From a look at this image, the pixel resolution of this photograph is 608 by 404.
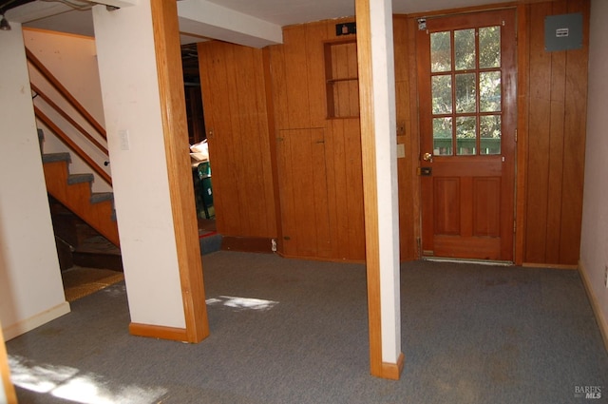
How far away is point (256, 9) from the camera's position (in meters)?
3.82

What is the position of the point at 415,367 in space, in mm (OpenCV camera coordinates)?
(632, 936, 2688)

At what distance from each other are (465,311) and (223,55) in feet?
11.4

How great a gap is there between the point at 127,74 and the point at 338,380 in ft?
7.32

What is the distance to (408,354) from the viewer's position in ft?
9.32

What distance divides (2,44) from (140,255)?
5.82 ft

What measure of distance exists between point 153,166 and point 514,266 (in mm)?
3201

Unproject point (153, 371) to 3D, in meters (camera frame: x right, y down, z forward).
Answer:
(-0.90, 1.01, 2.83)

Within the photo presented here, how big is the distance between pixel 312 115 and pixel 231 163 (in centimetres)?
116

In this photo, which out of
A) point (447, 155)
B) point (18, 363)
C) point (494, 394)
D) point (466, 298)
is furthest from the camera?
point (447, 155)

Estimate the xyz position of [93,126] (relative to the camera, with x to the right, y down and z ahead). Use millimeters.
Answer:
(-2272, -810, 5125)

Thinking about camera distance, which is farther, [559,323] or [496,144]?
[496,144]

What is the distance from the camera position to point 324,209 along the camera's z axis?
475cm

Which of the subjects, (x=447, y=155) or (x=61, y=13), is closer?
(x=61, y=13)

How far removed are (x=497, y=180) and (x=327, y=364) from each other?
2.44 meters

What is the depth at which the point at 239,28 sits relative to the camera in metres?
3.90

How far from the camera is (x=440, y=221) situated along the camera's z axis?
4.50 meters

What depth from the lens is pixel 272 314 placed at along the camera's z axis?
11.7 feet

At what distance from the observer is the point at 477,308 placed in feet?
11.2

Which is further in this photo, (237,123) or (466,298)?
(237,123)

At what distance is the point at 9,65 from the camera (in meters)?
3.36

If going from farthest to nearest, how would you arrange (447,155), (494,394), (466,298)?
(447,155)
(466,298)
(494,394)

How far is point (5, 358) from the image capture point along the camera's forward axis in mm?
987
